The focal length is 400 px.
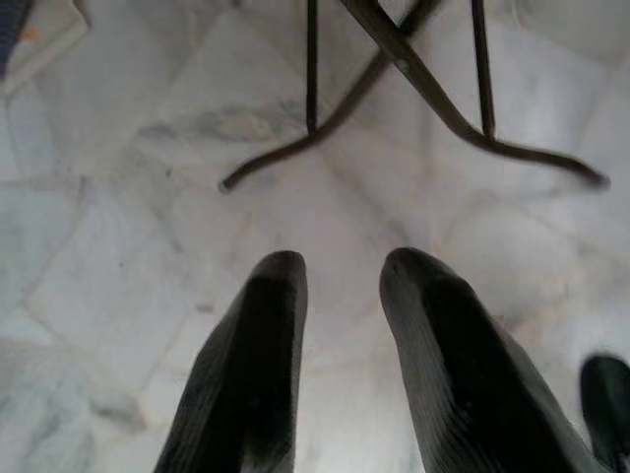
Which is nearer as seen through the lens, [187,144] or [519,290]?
[519,290]

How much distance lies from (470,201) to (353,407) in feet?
1.26

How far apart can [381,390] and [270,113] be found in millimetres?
550

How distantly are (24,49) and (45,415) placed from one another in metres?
0.80

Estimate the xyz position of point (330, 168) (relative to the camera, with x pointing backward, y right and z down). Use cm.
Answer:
(-72.6, 2.1, -12.0)

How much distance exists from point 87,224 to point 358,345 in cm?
60.6

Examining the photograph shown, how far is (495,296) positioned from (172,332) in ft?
1.83

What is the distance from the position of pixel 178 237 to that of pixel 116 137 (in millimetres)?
280

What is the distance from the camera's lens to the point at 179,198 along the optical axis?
2.582 feet

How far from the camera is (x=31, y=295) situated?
0.82 meters

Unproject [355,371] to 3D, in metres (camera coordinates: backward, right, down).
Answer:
(-0.647, 0.060, 0.221)

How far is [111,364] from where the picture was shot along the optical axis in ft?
2.43

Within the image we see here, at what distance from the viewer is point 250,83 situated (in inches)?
32.57

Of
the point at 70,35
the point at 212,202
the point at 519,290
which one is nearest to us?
the point at 519,290

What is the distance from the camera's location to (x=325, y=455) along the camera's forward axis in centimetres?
62.9

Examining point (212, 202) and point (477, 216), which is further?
point (212, 202)

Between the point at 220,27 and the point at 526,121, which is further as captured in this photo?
the point at 220,27

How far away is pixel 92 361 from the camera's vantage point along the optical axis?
2.470 feet

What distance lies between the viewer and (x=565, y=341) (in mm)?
606

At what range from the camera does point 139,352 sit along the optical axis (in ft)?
2.40

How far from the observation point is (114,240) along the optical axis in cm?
80.2

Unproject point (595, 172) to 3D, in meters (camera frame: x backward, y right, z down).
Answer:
(-0.640, 0.444, -0.099)

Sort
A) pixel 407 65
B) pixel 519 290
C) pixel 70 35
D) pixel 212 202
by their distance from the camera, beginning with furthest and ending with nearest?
pixel 70 35 > pixel 212 202 > pixel 519 290 > pixel 407 65
